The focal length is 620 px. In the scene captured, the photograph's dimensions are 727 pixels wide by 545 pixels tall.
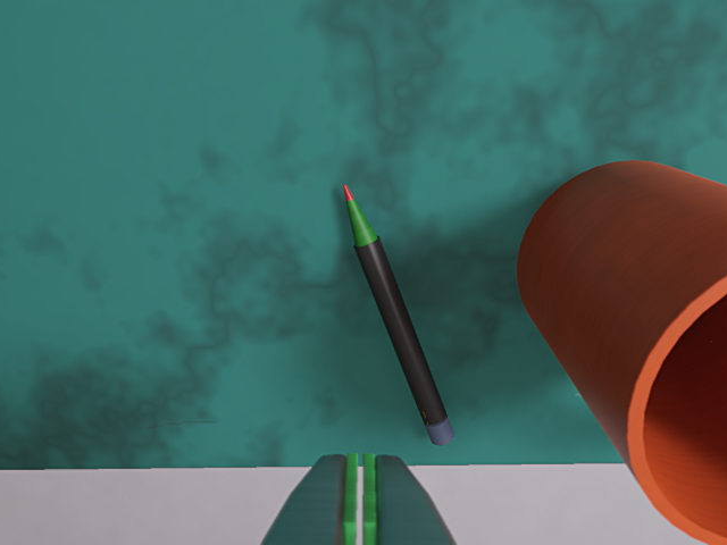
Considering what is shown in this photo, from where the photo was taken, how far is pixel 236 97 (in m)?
0.196

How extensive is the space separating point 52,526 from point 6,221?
1.218m

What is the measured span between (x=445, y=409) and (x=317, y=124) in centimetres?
11.4

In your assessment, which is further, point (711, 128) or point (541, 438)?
point (541, 438)

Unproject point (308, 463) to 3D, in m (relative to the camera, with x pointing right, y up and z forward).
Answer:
(-0.021, -0.074, 0.240)

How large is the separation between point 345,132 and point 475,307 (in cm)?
7.6

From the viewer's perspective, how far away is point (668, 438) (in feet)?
0.554

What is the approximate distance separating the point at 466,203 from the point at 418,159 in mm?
22

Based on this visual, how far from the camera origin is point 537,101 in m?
0.196

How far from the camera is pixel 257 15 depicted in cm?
18.8

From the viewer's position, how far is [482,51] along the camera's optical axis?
191mm

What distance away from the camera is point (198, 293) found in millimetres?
217

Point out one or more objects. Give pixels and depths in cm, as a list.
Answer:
- pen (399,325): 21.1 cm

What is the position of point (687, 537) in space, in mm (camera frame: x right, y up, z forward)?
(635, -520, 1204)

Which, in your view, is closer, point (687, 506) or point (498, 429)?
point (687, 506)

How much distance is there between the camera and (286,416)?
0.765ft

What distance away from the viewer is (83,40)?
191 mm

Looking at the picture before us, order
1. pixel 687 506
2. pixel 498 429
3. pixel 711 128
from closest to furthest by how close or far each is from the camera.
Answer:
1. pixel 687 506
2. pixel 711 128
3. pixel 498 429
